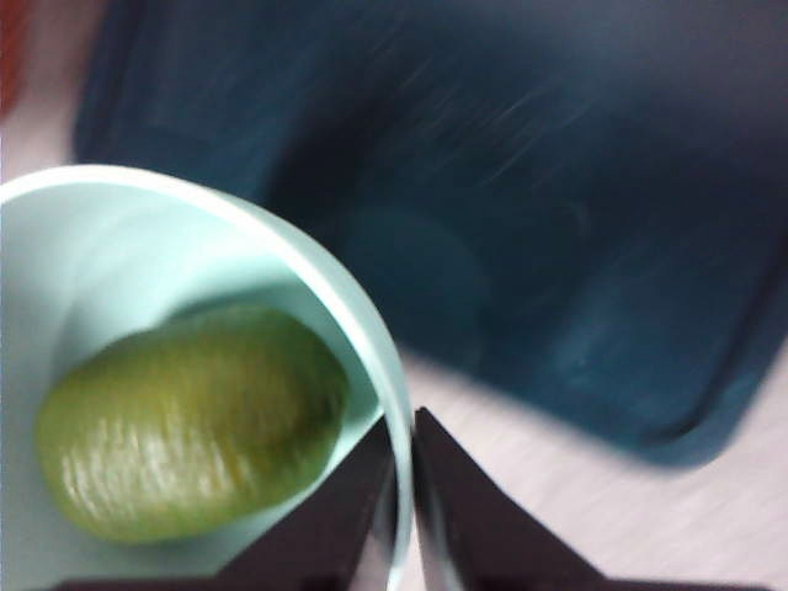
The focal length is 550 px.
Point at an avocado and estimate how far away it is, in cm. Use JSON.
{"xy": [191, 422], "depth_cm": 11.0}
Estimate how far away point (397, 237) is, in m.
0.198
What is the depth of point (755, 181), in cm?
17.3
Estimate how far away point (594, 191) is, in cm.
18.3
